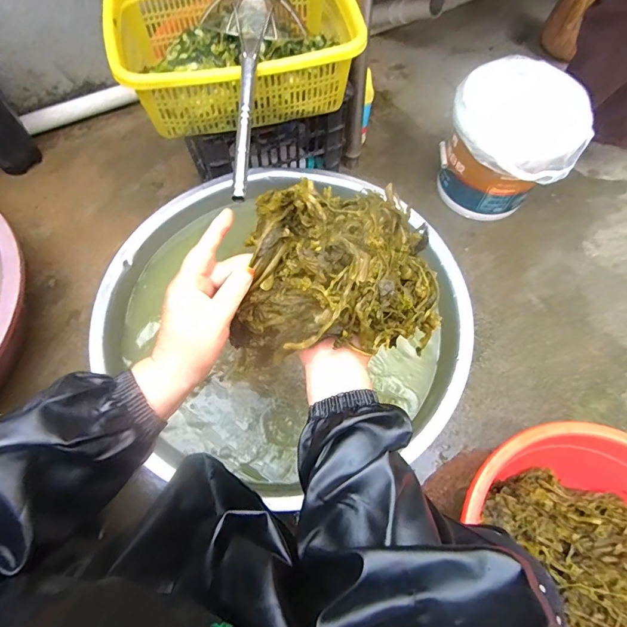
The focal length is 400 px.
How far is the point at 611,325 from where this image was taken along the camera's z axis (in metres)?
0.903

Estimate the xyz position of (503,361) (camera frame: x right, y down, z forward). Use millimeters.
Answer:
(405, 102, 858)

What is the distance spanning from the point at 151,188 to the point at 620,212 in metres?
1.215

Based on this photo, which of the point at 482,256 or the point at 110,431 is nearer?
the point at 110,431

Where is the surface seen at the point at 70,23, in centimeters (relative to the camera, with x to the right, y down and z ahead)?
(-60.9, -72.8, 101.2)

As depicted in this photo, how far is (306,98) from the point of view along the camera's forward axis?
74.4cm

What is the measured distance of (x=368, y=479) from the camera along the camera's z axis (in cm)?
31.0

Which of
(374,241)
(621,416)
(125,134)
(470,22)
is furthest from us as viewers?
(470,22)

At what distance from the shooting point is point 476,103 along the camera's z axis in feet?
2.811

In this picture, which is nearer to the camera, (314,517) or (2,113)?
(314,517)

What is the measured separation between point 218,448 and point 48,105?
1075mm

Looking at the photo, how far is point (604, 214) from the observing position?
1041 millimetres

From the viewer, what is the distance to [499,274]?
0.958 metres

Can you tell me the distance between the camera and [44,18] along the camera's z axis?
0.979 metres

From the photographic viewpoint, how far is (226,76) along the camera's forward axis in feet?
2.110

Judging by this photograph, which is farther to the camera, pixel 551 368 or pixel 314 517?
pixel 551 368

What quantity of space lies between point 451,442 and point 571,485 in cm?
21.8

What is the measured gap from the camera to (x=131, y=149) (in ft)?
3.623

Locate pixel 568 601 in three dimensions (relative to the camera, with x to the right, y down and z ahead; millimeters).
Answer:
(389, 439, 616)

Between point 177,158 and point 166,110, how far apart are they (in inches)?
15.94

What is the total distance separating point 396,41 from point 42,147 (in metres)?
1.111

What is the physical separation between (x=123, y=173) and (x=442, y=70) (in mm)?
1013

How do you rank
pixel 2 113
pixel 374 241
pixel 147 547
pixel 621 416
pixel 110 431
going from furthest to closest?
pixel 2 113
pixel 621 416
pixel 147 547
pixel 374 241
pixel 110 431
